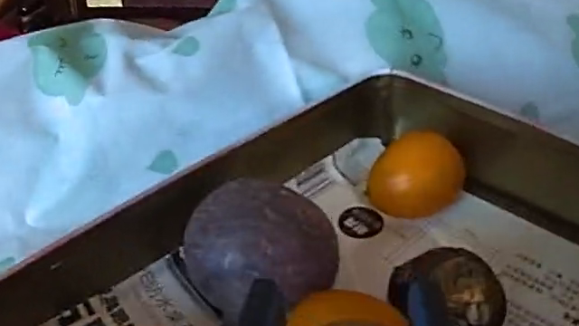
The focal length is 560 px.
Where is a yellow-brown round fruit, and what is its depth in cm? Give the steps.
Pixel: (417, 173)
Edges: (377, 208), (454, 147)
Size in the image = sqrt((454 - 377)^2 + (208 - 147)^2) = 98 px
Physical size ≈ 3.9 cm
Depth = focal length * physical size / size in the image = 560 * 3.9 / 98 = 22.3 cm
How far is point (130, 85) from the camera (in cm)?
23.5
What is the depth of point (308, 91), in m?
0.26
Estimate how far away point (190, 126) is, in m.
0.24
